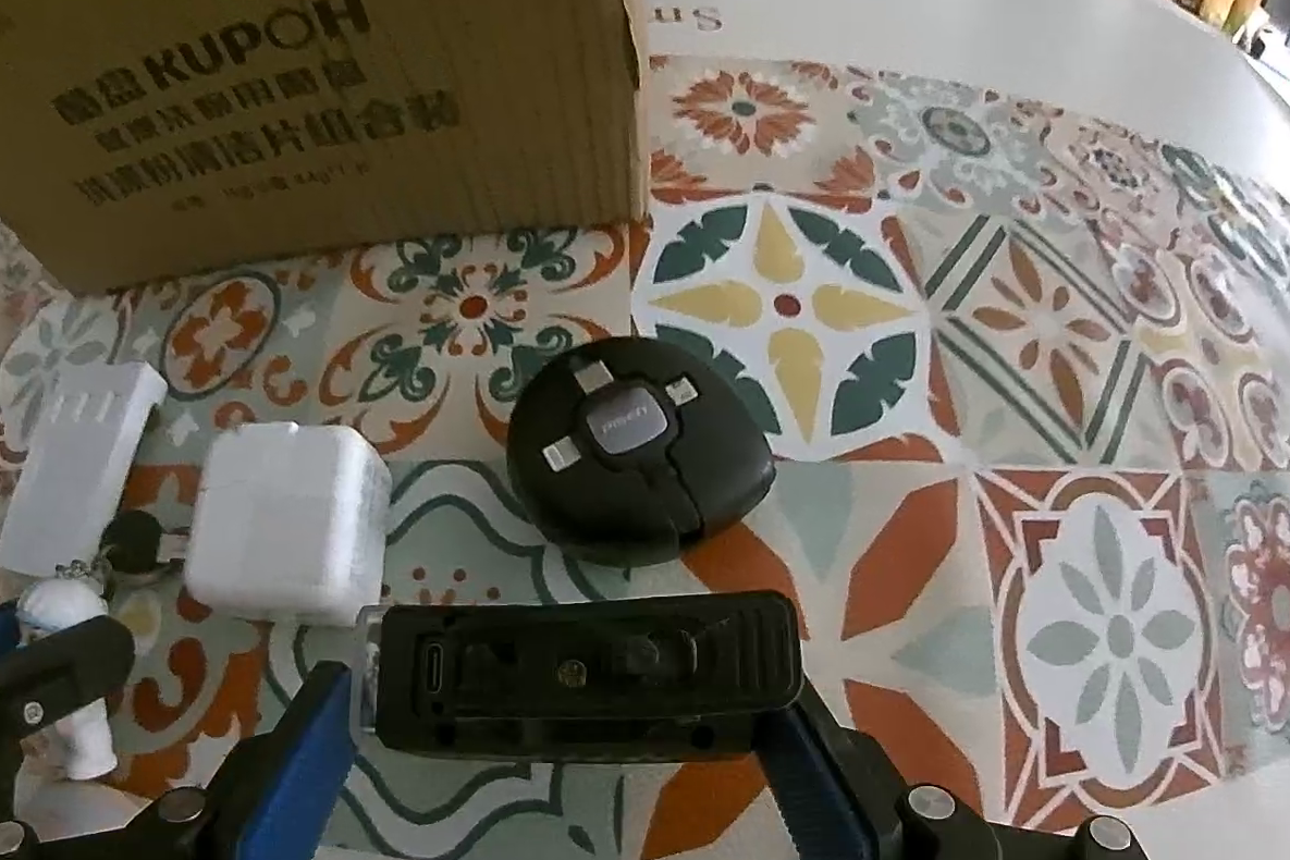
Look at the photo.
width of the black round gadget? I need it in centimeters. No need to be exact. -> The width across the black round gadget works out to 5 cm.
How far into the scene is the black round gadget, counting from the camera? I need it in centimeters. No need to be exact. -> The black round gadget is at a depth of 14 cm.
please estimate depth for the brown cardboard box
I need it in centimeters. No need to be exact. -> The brown cardboard box lies at roughly 12 cm from the camera.
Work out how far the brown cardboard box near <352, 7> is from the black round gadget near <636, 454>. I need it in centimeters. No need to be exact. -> The distance from the brown cardboard box near <352, 7> to the black round gadget near <636, 454> is 12 cm.
